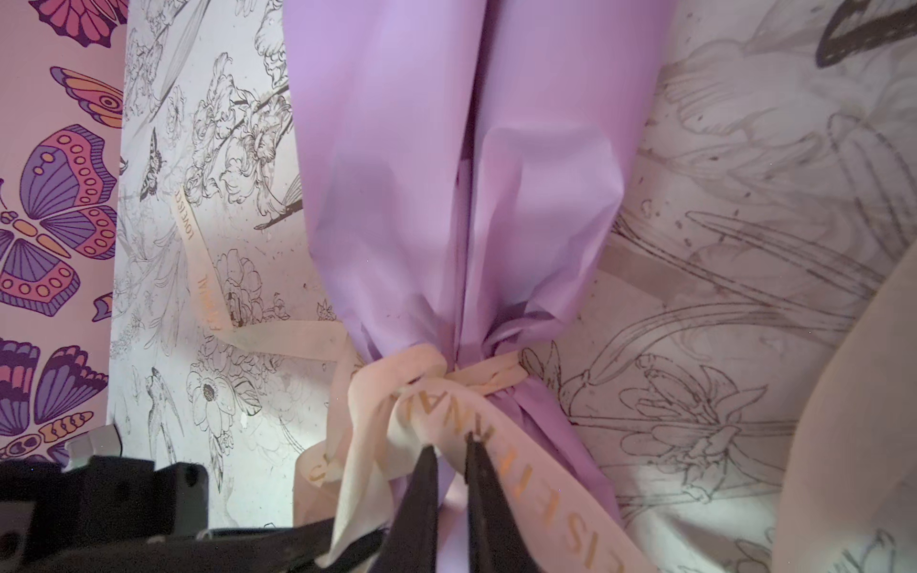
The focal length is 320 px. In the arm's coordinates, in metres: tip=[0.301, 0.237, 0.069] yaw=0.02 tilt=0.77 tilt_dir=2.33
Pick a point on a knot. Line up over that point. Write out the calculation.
Knot: pixel (421, 382)
Spot straight below the gripper: (517, 409)
Error right in the image ≈ -0.006 m
Error up in the image ≈ 0.022 m
Image right, in the arm's axes = (cos(yaw), sin(yaw)) = (cos(0.02), sin(0.02)) = (1.000, 0.020)
Image up, in the arm's axes = (-sin(yaw), cos(yaw)) = (-0.020, 1.000)
Move = error right · image right + error up · image up = -0.006 · (1.000, 0.020) + 0.022 · (-0.020, 1.000) = (-0.006, 0.022) m
Goal = tip + move = (0.301, 0.237) + (-0.006, 0.022) = (0.295, 0.259) m
Distance to move = √((-0.006)² + 0.022²) = 0.023 m
Lined up to begin with (within 0.02 m)? 0.023 ≥ 0.02, so no
